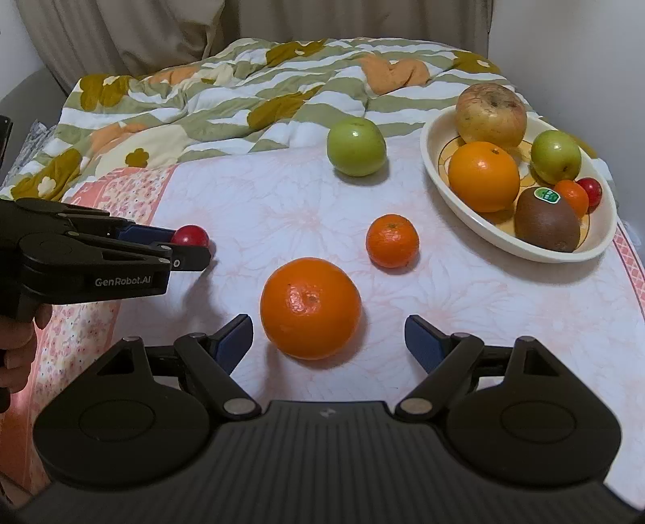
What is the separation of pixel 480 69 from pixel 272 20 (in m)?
0.886

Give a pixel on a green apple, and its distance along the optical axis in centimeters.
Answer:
[356,146], 23.2 centimeters

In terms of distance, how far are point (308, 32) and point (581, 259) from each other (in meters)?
1.371

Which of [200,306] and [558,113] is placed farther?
[558,113]

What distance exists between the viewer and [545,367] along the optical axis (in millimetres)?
67

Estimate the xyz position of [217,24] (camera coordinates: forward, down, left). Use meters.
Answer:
(0.907, -0.917, 0.448)

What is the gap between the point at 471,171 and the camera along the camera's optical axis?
19.4 centimetres

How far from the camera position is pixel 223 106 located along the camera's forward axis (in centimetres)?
70.9

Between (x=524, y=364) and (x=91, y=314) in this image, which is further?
(x=91, y=314)

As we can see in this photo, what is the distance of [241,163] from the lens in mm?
290

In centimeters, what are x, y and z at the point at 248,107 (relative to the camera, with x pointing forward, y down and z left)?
(68.9, -36.3, 20.0)

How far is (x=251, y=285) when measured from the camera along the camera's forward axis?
210 millimetres

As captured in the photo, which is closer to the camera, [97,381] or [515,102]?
[97,381]

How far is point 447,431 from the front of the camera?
4.7 cm

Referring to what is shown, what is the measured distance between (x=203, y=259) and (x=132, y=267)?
80mm

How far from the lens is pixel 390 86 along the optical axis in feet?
2.321

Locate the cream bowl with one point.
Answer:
(435,169)

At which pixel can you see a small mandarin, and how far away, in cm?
(392, 241), 19.0 cm

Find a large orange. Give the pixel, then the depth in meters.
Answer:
(311, 308), 0.152 meters

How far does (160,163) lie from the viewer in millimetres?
628

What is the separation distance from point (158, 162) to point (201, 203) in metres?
0.498
